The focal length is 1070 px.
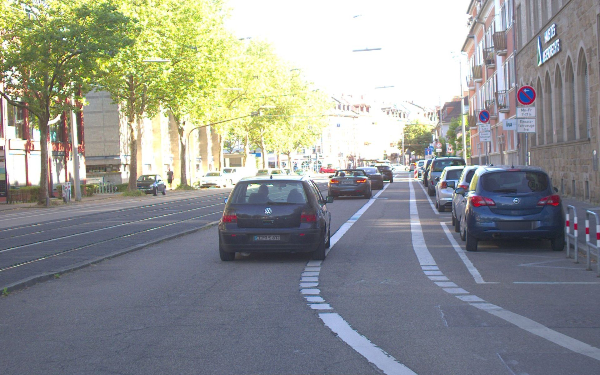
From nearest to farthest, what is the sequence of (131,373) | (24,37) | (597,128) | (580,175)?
(131,373) → (597,128) → (580,175) → (24,37)

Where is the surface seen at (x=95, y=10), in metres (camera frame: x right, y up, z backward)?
(-9.15, 7.78, -48.31)

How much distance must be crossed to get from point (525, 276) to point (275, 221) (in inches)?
153

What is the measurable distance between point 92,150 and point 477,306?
2660 inches

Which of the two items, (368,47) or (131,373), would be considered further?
(368,47)

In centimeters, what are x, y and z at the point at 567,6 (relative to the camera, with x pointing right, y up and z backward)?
(965, 632, -3836)

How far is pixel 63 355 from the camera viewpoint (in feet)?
28.5

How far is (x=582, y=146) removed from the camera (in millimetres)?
35733

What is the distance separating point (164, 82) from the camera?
7646cm

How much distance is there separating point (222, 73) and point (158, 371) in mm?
63830

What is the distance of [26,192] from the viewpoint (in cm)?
5873

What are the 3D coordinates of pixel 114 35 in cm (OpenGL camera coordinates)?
(-854, 685, -4988)

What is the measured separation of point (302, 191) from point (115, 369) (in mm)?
8627

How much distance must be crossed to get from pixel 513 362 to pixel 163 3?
203ft

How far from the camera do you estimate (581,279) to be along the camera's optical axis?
14056 millimetres

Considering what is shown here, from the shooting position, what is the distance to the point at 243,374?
7.79 metres

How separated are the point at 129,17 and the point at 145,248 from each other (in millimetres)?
31381

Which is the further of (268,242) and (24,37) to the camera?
(24,37)

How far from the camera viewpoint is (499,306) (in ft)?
37.6

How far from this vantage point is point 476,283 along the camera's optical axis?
44.9ft

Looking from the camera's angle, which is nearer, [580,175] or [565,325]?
[565,325]

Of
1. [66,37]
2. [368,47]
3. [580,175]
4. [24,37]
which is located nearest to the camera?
[580,175]

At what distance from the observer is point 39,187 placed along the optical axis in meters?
60.9
